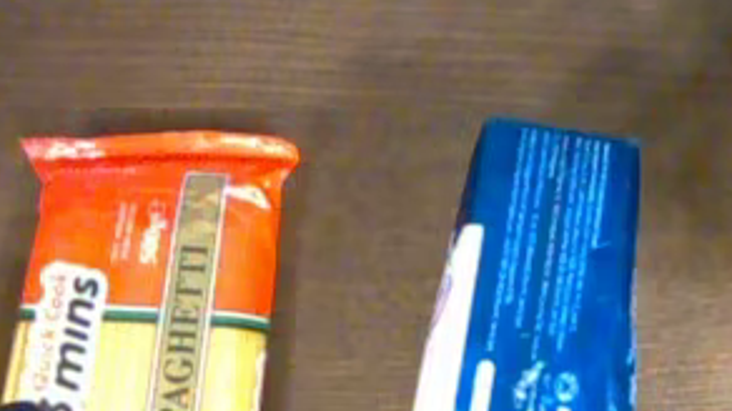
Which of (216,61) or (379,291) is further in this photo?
(216,61)

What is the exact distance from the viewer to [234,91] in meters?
0.35

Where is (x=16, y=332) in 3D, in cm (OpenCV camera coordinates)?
(-13.0, 4.7, 33.4)

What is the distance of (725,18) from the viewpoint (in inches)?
13.16

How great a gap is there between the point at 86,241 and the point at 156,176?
32mm

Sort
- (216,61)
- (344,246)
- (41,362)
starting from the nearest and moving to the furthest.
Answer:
(41,362) → (344,246) → (216,61)

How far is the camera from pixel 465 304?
0.24 m

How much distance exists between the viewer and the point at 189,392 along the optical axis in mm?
289

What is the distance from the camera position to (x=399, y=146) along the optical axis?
1.103 feet

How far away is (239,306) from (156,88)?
0.365ft

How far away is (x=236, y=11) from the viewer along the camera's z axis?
364 mm

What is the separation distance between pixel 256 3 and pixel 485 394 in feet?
0.68

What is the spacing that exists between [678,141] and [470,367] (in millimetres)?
148

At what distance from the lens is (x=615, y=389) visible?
0.23m

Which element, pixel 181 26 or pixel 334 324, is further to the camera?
pixel 181 26

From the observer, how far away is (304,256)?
12.91 inches

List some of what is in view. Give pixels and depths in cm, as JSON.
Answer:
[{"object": "blue cardboard box", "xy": [545, 337], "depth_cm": 23.7}]

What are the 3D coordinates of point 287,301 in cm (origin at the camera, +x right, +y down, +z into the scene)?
(-2.9, 3.6, 32.3)
